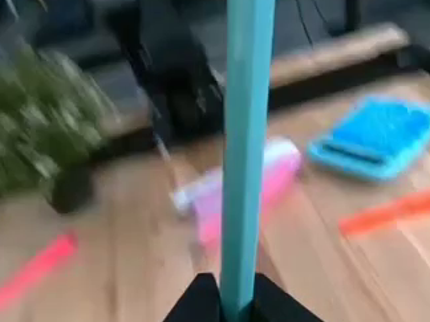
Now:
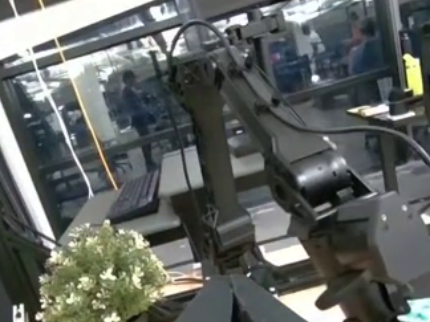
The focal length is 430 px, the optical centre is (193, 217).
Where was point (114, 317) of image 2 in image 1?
[50, 165]
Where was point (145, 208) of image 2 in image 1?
[76, 25]
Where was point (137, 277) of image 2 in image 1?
[70, 114]
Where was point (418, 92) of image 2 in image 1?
out of view
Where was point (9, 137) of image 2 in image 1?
out of view
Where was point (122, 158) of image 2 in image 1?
out of view
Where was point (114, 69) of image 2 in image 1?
out of view
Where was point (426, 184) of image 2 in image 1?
out of view
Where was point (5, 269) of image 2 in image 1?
out of view
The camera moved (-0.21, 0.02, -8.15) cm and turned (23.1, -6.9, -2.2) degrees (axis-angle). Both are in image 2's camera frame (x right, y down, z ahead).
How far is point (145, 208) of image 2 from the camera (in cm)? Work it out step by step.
In image 1: (76, 25)
Lens distortion: small
With the camera's turn undone = (76, 25) rotated by (-23.1, 6.9, 2.2) degrees = (142, 209)
Parallax in x = 142 - 145 = -3 px, too small to triangulate
Estimated depth ≈ 118.3 cm
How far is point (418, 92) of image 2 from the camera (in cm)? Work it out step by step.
In image 1: out of view, so can't triangulate
Estimated depth ≈ 234.5 cm
